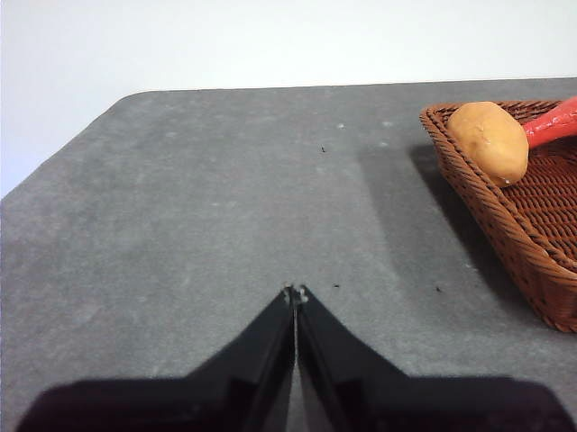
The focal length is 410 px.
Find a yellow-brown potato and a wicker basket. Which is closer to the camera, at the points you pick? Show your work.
Yellow-brown potato: at (489, 135), depth ≈ 35.8 cm
Wicker basket: at (503, 215), depth ≈ 26.2 cm
Depths: 26.2 < 35.8
Answer: wicker basket
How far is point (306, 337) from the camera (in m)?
0.100
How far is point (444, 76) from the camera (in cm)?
71.6
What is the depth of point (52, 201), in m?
0.417
